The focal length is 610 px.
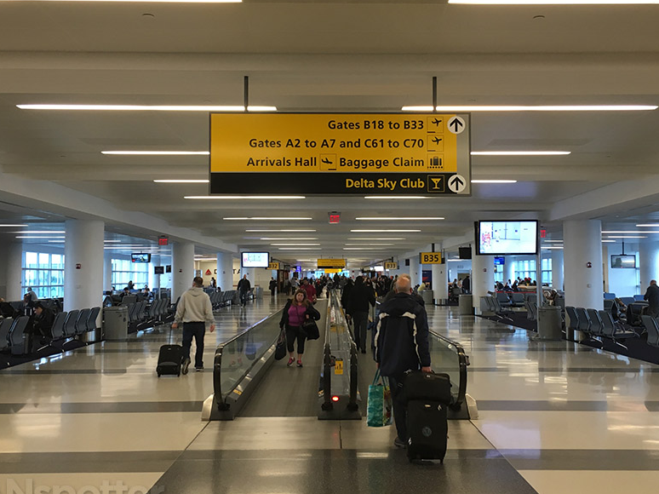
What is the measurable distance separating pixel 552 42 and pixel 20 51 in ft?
16.2

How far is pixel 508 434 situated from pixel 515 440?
282 millimetres

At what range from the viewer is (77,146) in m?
10.2

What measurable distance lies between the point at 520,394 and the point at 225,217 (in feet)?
44.6

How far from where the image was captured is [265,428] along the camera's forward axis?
757cm

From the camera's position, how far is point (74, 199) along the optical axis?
50.8 ft

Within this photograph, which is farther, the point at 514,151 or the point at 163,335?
the point at 163,335

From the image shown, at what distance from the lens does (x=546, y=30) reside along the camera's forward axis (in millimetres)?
5184

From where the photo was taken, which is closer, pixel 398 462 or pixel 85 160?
pixel 398 462

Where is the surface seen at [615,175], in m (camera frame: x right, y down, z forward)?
(5.81, -1.45, 12.21)

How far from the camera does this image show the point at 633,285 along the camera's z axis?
43089 mm

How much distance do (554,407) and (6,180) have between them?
10.9 meters

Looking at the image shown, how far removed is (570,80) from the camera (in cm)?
578

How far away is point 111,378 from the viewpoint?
456 inches

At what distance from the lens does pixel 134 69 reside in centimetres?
580

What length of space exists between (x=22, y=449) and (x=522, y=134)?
7.87 meters

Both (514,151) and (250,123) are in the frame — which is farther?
(514,151)

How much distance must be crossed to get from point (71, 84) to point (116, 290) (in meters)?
54.8

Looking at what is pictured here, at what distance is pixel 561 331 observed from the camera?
18.8m

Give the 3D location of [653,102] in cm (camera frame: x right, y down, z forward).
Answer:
(331, -147, 610)

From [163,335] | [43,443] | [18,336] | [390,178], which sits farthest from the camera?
[163,335]

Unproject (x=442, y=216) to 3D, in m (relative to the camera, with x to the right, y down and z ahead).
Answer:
(3.75, -1.01, 20.10)

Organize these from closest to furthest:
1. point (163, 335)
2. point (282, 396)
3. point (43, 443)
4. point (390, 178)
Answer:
1. point (390, 178)
2. point (43, 443)
3. point (282, 396)
4. point (163, 335)
